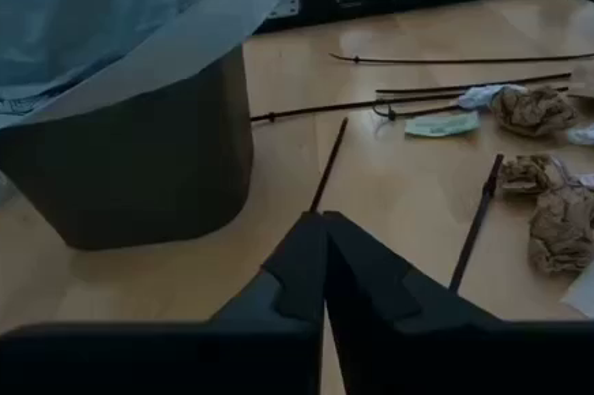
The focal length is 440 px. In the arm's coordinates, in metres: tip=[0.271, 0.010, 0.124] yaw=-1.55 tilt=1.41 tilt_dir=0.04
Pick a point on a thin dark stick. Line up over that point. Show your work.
Thin dark stick: pixel (329, 168)
Spot straight below the gripper: below the image
Gap right in the image ~ 0.005 m
Gap up in the image ~ 0.219 m
Image right, in the arm's axes = (cos(yaw), sin(yaw)) = (cos(-1.55), sin(-1.55)) = (0.021, -1.000)
Image up, in the arm's axes = (-sin(yaw), cos(yaw)) = (1.000, 0.021)
Move = gap right * image right + gap up * image up = 0.005 * (0.021, -1.000) + 0.219 * (1.000, 0.021) = (0.219, 0.000) m
New position = tip + move = (0.271, 0.010) + (0.219, 0.000) = (0.490, 0.010) m
Distance to move = sqrt(0.219**2 + 0.000**2) = 0.219 m
Lined up before moving (within 0.02 m)? 0.219 >= 0.02, so no
